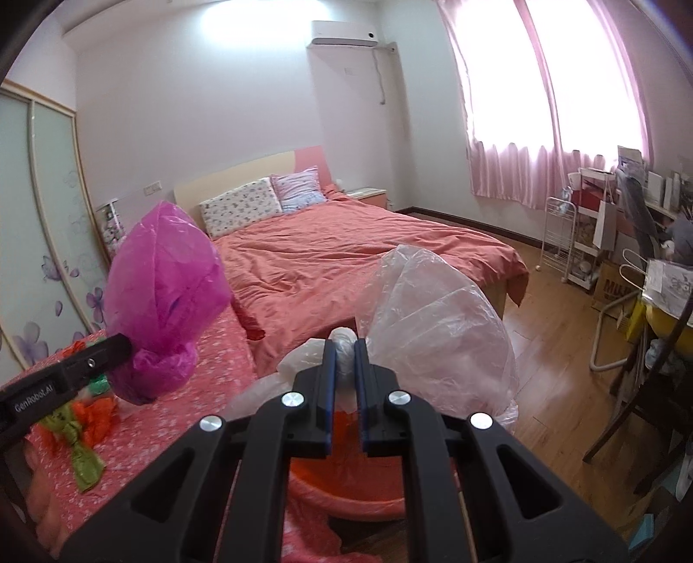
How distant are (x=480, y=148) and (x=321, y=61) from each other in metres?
1.864

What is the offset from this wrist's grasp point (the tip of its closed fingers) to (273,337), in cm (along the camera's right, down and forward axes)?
(-20.4, 11.4, 59.4)

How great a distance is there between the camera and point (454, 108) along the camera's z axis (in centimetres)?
206.9

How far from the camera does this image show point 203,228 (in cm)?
206.7

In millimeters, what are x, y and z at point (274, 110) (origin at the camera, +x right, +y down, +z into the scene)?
(-686, -1673, 2107)

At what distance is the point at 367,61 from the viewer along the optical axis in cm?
227.6

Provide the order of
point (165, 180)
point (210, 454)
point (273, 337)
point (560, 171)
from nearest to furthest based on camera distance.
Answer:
point (210, 454) → point (273, 337) → point (560, 171) → point (165, 180)

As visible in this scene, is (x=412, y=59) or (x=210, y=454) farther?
(x=412, y=59)

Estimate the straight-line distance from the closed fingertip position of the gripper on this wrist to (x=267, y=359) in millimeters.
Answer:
591

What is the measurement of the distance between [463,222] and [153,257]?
9.532 ft

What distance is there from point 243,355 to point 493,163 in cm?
249.6

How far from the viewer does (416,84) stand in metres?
2.288

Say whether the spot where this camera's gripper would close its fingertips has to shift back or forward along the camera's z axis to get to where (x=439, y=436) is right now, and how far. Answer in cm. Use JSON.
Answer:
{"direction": "back", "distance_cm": 7.0}

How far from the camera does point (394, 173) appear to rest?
298.3 centimetres

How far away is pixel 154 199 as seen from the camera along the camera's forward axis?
187.8cm

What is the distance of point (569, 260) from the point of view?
1360 millimetres

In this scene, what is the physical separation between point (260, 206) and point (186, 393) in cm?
208.4

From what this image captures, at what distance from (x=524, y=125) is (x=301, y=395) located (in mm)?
2435

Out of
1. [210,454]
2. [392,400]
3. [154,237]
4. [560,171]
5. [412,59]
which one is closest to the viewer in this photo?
[210,454]

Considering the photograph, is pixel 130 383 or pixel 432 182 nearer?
pixel 130 383

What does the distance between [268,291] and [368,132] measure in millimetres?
2428

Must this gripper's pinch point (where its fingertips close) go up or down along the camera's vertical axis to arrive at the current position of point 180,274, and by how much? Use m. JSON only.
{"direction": "up", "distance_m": 0.042}

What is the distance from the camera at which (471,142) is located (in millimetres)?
2043

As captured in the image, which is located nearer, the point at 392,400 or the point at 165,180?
the point at 392,400

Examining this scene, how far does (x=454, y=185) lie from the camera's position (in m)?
2.522

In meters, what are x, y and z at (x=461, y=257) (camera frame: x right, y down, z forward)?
(0.448, -0.101, 0.963)

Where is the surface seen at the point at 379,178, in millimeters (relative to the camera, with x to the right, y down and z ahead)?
(390, -1220, 2911)
